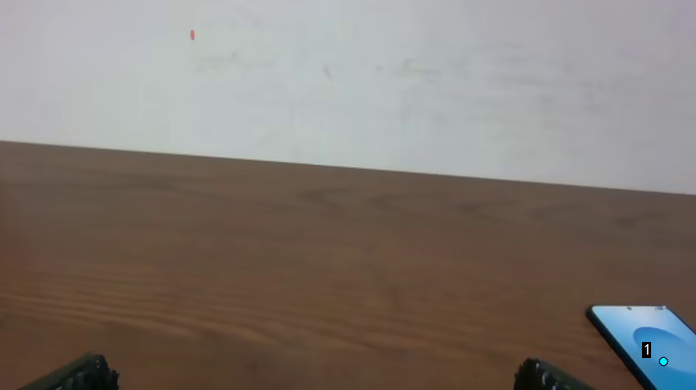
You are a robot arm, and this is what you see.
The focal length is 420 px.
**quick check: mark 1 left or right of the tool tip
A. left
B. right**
B

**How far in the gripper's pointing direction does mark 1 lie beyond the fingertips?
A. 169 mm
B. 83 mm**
A

